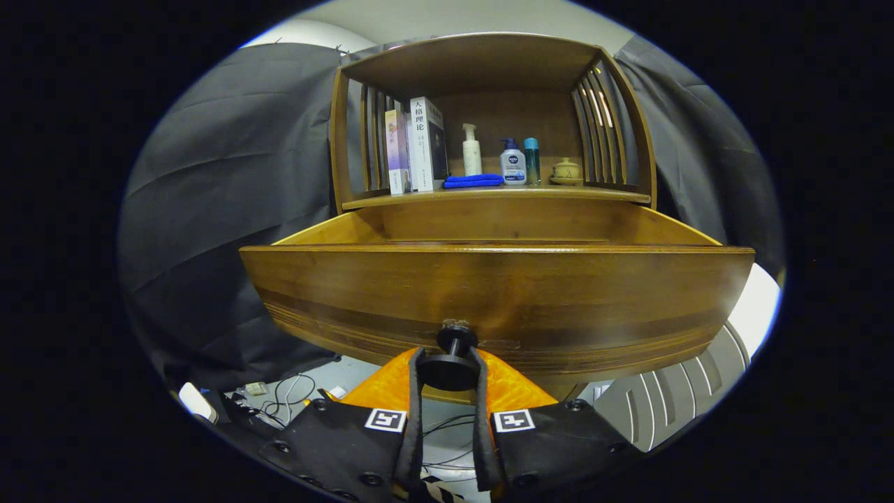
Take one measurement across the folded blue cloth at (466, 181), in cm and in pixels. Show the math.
Physical span ≈ 13.4 cm
Edges: (443, 183), (503, 179)
Span in pixels = sqrt((503 - 443)^2 + (183 - 179)^2) = 60 px
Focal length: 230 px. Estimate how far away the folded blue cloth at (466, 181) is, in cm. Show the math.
Depth = focal length * physical span / span in pixels = 230 * 13.4 / 60 = 51.4 cm
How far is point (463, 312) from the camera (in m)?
0.142
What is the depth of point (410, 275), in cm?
13.7
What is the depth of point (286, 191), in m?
0.711
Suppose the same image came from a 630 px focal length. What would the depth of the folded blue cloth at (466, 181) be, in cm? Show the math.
Depth = focal length * physical span / span in pixels = 630 * 13.4 / 60 = 140.7 cm
